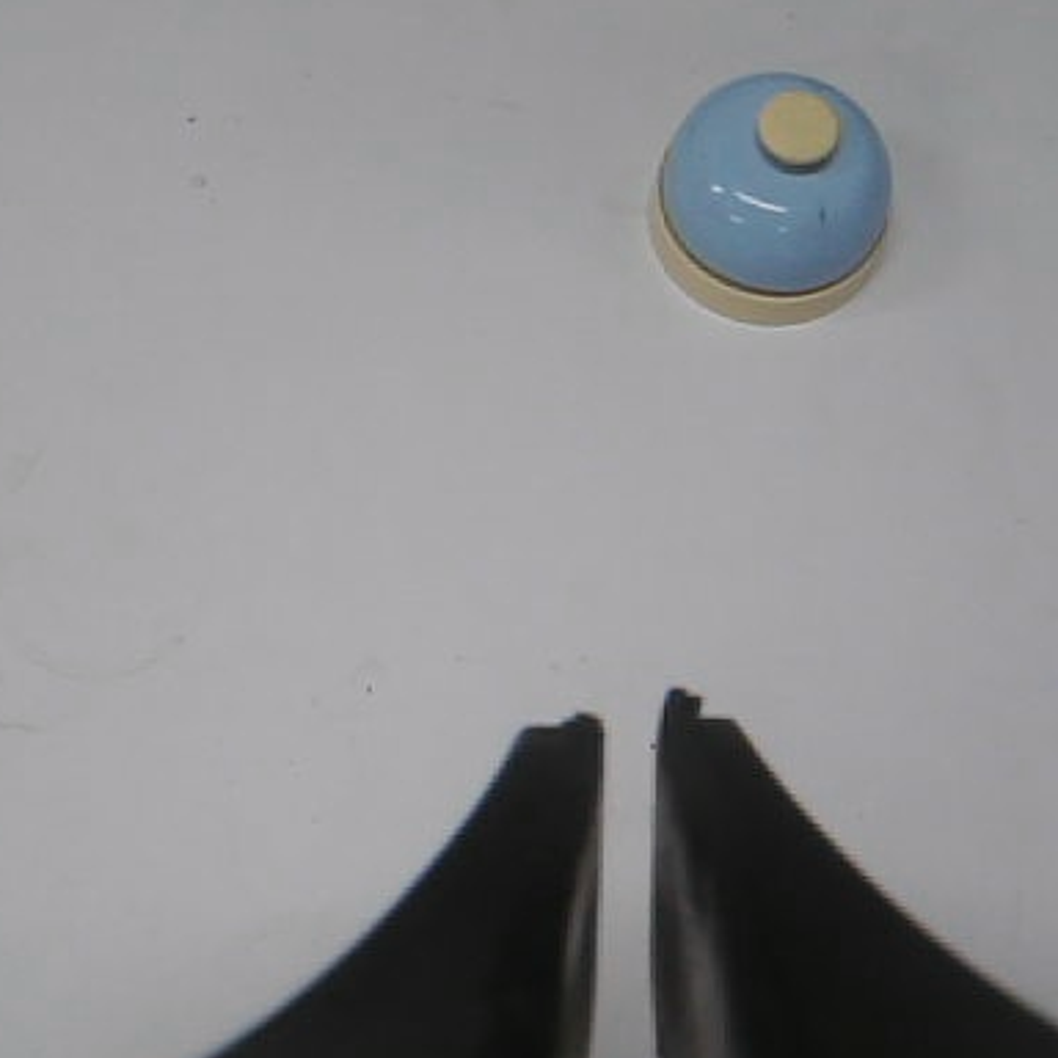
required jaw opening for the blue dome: 57 mm
